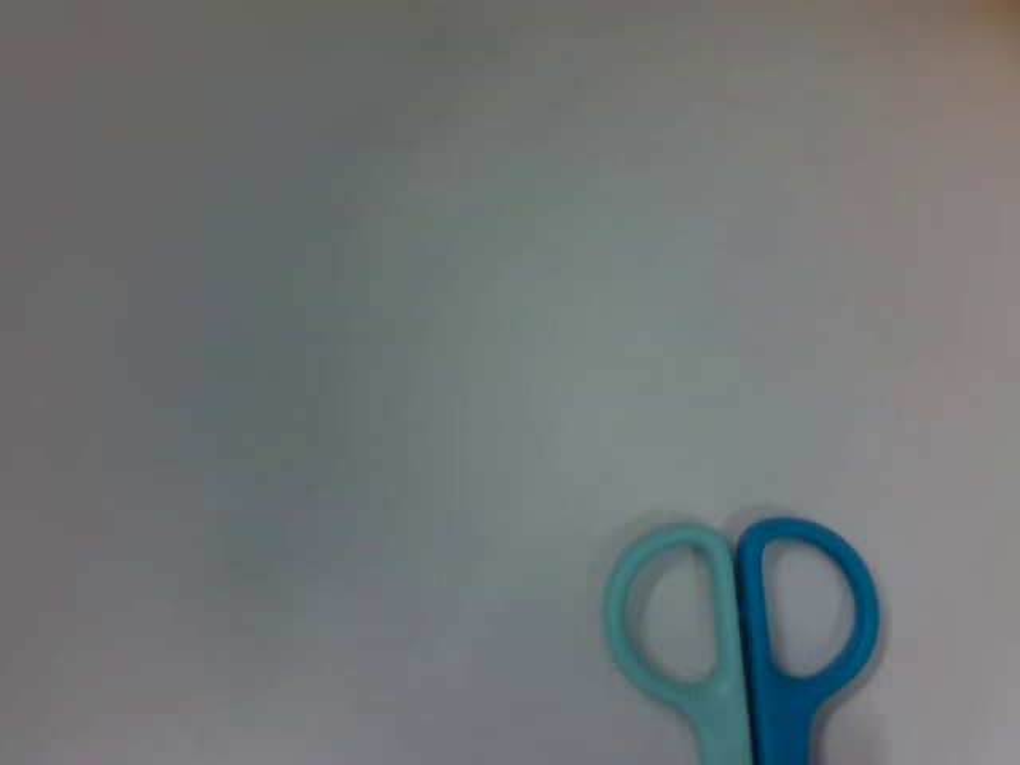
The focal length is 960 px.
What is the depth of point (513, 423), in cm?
19.9
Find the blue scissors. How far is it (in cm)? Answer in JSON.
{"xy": [784, 700], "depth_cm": 18.4}
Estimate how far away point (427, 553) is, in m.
0.195
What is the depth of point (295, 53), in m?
0.215
